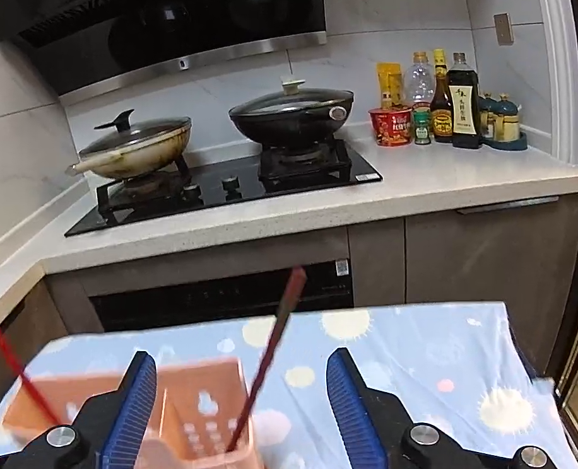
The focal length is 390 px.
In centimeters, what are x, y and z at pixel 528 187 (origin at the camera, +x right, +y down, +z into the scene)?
(52.0, -10.9, 72.9)

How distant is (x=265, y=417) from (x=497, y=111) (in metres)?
0.997

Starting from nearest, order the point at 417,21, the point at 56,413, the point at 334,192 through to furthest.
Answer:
the point at 56,413
the point at 334,192
the point at 417,21

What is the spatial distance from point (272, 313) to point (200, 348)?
36.8cm

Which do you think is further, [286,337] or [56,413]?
[286,337]

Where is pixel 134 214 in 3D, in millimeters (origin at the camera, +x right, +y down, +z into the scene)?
(-367, -51, 884)

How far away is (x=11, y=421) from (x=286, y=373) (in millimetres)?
300

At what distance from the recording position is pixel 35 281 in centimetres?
71.6

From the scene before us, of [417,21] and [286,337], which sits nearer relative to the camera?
[286,337]

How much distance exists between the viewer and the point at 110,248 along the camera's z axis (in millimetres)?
743

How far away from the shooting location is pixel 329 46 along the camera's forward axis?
1.144 m

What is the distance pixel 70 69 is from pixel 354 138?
939 mm

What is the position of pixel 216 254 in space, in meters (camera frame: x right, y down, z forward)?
(-0.144, 0.040, 0.769)

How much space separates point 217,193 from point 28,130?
2.071 feet

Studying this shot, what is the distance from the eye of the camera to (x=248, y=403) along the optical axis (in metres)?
0.252

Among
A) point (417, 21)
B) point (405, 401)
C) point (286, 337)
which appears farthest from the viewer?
point (417, 21)

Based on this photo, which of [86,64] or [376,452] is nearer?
[376,452]

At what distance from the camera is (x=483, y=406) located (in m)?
0.339

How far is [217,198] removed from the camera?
878mm

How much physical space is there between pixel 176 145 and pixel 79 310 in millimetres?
474

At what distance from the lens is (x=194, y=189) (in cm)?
86.1

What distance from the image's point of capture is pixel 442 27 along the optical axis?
1.121m

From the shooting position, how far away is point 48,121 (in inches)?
41.34
